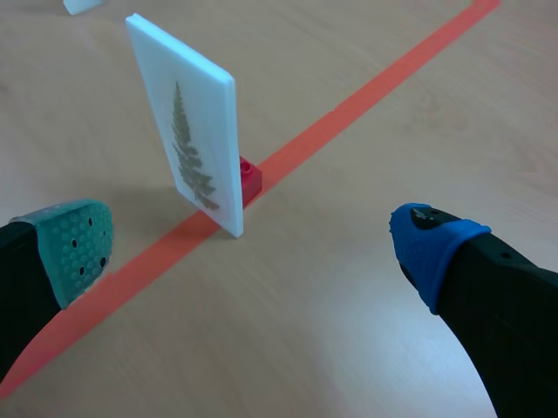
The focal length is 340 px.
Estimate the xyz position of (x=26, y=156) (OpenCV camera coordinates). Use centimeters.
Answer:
(-18.9, -3.8, 24.7)

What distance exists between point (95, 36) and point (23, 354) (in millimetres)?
286

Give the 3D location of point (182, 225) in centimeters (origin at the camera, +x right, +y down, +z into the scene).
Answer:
(-6.6, 1.1, 22.0)

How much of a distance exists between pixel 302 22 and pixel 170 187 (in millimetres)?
225

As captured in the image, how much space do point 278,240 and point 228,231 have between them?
0.032m

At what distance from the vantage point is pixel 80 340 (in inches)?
7.18

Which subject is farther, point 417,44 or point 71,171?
point 417,44

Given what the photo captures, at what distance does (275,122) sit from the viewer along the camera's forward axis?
0.881 ft

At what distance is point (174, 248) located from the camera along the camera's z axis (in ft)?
0.693

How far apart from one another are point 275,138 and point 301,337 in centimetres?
14.5

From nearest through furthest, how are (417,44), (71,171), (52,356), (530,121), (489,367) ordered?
(489,367) < (52,356) < (71,171) < (530,121) < (417,44)

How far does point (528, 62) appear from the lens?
31.5 cm

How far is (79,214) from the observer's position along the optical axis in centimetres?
9.8

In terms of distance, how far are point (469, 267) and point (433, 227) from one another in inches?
0.56

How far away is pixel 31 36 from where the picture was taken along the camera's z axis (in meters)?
0.322

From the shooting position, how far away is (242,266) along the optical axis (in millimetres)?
206

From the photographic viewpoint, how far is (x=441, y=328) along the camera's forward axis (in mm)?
189

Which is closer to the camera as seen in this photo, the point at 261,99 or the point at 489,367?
the point at 489,367

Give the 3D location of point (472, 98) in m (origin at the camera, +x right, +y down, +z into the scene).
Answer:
(0.160, -0.093, 0.287)

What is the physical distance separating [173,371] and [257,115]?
189 millimetres

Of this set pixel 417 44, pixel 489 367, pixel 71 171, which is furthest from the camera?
pixel 417 44

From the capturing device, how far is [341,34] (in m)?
0.332

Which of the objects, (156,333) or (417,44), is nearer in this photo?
(156,333)
